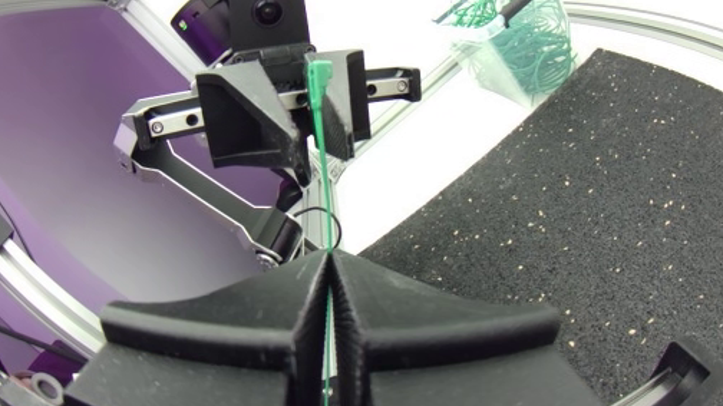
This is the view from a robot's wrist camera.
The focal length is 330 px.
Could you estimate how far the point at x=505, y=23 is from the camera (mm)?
350 millimeters
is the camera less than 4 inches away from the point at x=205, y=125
nope
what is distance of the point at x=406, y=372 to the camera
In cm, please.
4.1 centimeters
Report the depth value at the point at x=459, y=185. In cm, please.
47.8 centimeters
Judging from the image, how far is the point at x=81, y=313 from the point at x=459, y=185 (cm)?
48.7 centimeters
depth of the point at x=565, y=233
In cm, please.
30.3 centimeters
